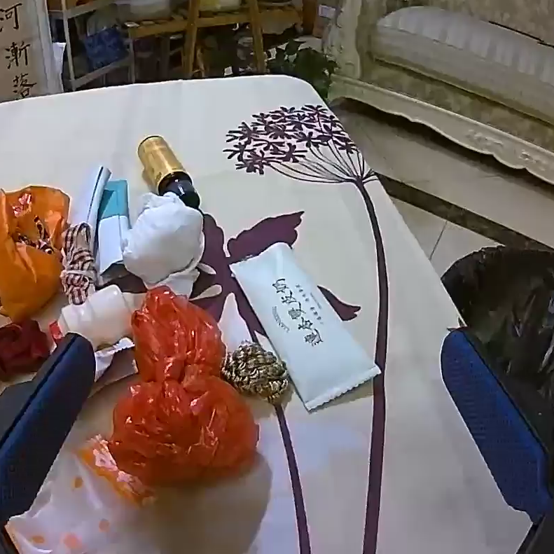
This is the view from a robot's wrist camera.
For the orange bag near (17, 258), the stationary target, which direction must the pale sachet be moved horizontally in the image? left
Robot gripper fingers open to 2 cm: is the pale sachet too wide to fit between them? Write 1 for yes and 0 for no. 1
